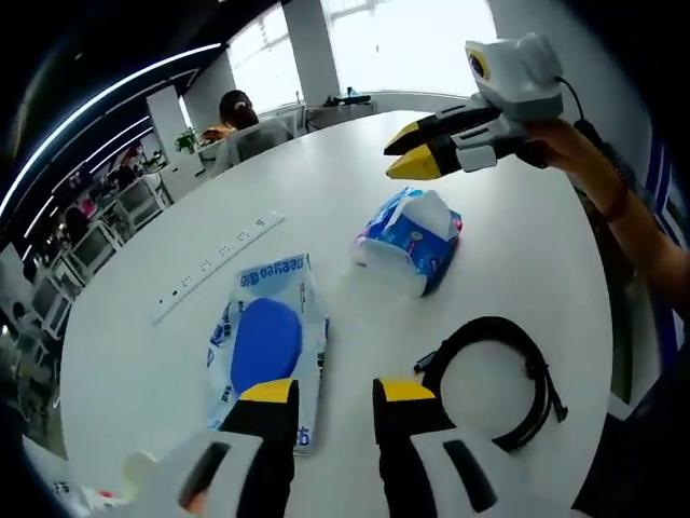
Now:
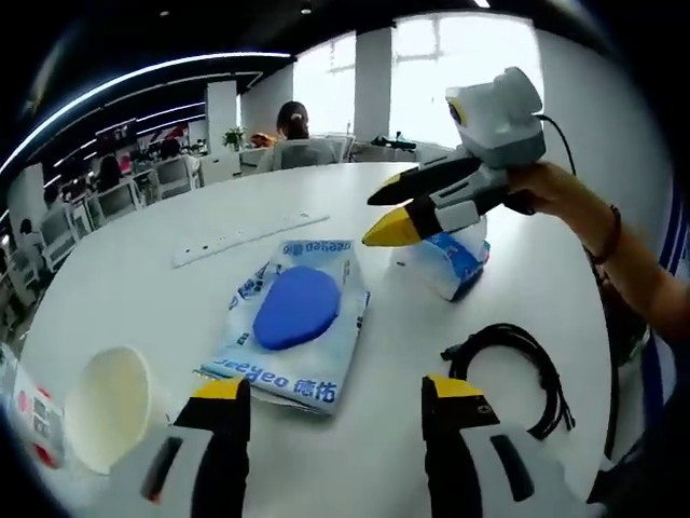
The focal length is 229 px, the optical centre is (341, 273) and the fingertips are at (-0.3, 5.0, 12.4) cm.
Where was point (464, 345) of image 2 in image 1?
[438, 352]
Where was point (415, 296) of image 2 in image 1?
[381, 300]
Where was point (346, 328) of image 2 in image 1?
[309, 369]
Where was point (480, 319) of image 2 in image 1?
[456, 315]
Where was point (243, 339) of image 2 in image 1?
[226, 394]
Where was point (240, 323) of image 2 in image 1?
[221, 375]
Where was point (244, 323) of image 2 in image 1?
[223, 375]
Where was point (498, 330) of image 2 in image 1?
[477, 325]
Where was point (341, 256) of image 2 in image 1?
[296, 276]
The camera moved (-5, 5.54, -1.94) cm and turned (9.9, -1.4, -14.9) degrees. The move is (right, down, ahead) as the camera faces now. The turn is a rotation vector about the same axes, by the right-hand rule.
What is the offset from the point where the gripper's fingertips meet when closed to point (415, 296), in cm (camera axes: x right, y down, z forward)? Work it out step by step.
Match in image 1: (381, 300)
Lens distortion: small
Corrected for the turn = (381, 300) rotated by (-9.9, 1.4, 14.9) degrees = (375, 352)
Shift in y = 352 − 296 = 56 px
Pixels from centre = 352 − 273 = 79 px
Depth = (focal length × move down − pixels from centre × move ahead) / shift = (229 × 5.54 − 79 × (-1.94)) / 56 = (1268.66 − (-153.26)) / 56 = 1421.92 / 56 = 25.4 cm
Right of the camera ≈ 8.6 cm
Down from the camera ≈ 2.6 cm
From the fingertips = (right, down, depth) − fingertips = (8.6, 2.6, 25.4) − (-0.3, 5.0, 12.4) = (8.9, -2.4, 13.0) cm
Between the fingers? no
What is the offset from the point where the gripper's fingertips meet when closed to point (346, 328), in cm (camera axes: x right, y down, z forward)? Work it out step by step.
Match in image 1: (309, 369)
Lens distortion: small
Corrected for the turn = (309, 369) rotated by (-9.9, 1.4, 14.9) degrees = (281, 406)
Shift in y = 406 − 328 = 78 px
Pixels from centre = 406 − 273 = 133 px
Depth = (focal length × move down − pixels from centre × move ahead) / shift = (229 × 5.54 − 133 × (-1.94)) / 78 = (1268.66 − (-258.02)) / 78 = 1526.68 / 78 = 19.6 cm
Right of the camera = (x − centre x) × depth / focal length = (346 − 341) × 19.6 / 229 = 0.4 cm
Down from the camera = (y − centre y) × depth / focal length = (328 − 273) × 19.6 / 229 = 4.7 cm
From the fingertips = (right, down, depth) − fingertips = (0.4, 4.7, 19.6) − (-0.3, 5.0, 12.4) = (0.7, -0.3, 7.2) cm
Between the fingers? no
